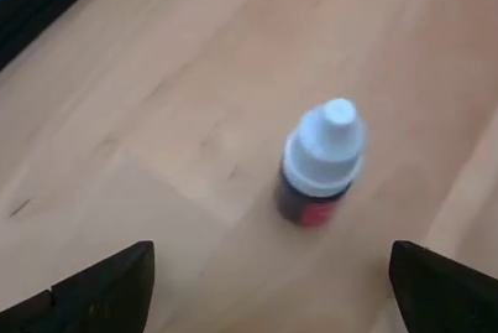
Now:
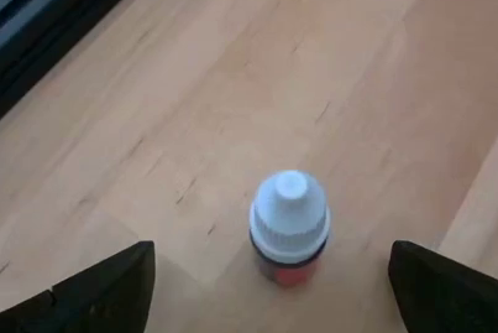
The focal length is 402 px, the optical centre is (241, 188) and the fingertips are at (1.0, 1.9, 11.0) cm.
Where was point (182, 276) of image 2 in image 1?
[203, 216]
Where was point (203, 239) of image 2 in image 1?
[225, 182]
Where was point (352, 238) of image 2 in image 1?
[369, 184]
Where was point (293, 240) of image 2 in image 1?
[328, 171]
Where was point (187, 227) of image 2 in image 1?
[209, 169]
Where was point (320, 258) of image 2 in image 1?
[344, 198]
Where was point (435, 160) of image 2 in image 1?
[445, 117]
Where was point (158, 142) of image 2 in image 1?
[178, 89]
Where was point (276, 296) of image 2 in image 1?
[293, 239]
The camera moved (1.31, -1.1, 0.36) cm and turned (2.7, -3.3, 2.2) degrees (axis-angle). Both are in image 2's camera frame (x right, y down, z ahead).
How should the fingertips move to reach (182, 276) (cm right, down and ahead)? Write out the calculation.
Match in image 1: (203, 216)
Lens distortion: small
With the camera's turn undone = (203, 216) rotated by (-2.7, 3.3, -2.2) degrees = (228, 236)
Shift in x = 228 - 182 = 46 px
Pixels from centre = 228 - 241 = -13 px
Depth = (focal length · move right - pixels from centre · move ahead) / shift = (402 · 1.31 - (-13) · 0.36) / 46 = (526.62 - (-4.68)) / 46 = 531.3 / 46 = 11.5 cm
Right of the camera = (x - centre x) · depth / focal length = (182 - 241) · 11.5 / 402 = -1.7 cm
Down from the camera = (y - centre y) · depth / focal length = (276 - 188) · 11.5 / 402 = 2.5 cm
From the fingertips = (right, down, depth) - fingertips = (-1.7, 2.5, 11.5) - (1.0, 1.9, 11.0) = (-2.7, 0.6, 0.5) cm
If I closed now, would that point be between the fingertips? maybe
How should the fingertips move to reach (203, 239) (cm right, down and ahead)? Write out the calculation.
Match in image 1: (225, 182)
Lens distortion: small
With the camera's turn undone = (225, 182) rotated by (-2.7, 3.3, -2.2) degrees = (248, 201)
Shift in x = 248 - 203 = 45 px
Pixels from centre = 248 - 241 = 7 px
Depth = (focal length · move right - pixels from centre · move ahead) / shift = (402 · 1.31 - 7 · 0.36) / 45 = (526.62 - 2.52) / 45 = 524.1 / 45 = 11.6 cm
Right of the camera = (x - centre x) · depth / focal length = (203 - 241) · 11.6 / 402 = -1.1 cm
Down from the camera = (y - centre y) · depth / focal length = (239 - 188) · 11.6 / 402 = 1.5 cm
From the fingertips = (right, down, depth) - fingertips = (-1.1, 1.5, 11.6) - (1.0, 1.9, 11.0) = (-2.1, -0.4, 0.6) cm
If I closed now, would that point be between the fingertips? maybe
